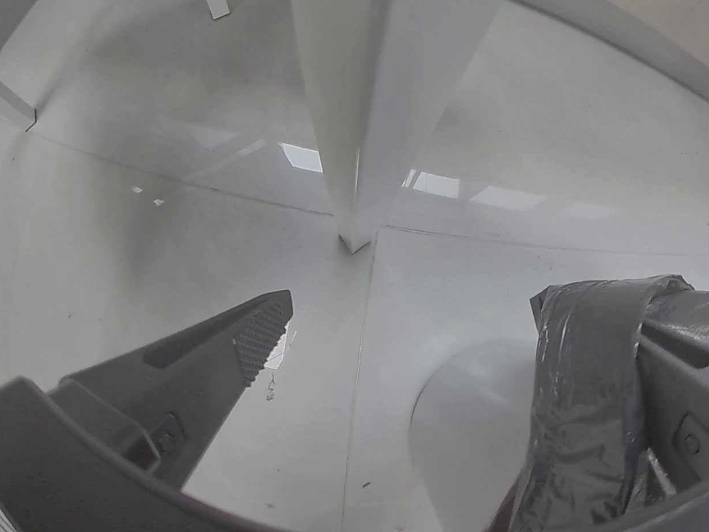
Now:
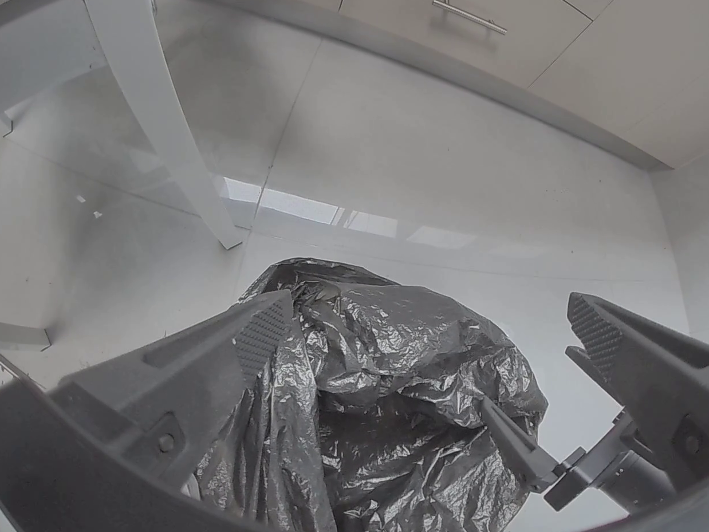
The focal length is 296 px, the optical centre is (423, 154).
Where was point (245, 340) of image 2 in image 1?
on the gripper
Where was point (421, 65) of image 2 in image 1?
[541, 3]
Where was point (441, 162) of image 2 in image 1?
[586, 120]
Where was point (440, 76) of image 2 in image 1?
[561, 17]
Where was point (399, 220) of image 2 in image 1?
[557, 194]
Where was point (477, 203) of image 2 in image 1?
[627, 169]
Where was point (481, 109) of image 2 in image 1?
[609, 57]
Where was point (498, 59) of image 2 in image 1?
out of view
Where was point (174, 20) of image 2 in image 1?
out of view
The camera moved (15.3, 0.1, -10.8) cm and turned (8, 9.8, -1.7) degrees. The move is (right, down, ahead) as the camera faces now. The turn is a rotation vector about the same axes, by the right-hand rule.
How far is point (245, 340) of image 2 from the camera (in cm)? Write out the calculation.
Same point in image 1: it moves with the camera, so can't triangulate
Depth by eye ≈ 6.5 cm
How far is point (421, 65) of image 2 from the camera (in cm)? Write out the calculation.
Same point in image 1: (541, 3)
Lens distortion: too large to triangulate
Depth by eye ≈ 71.8 cm
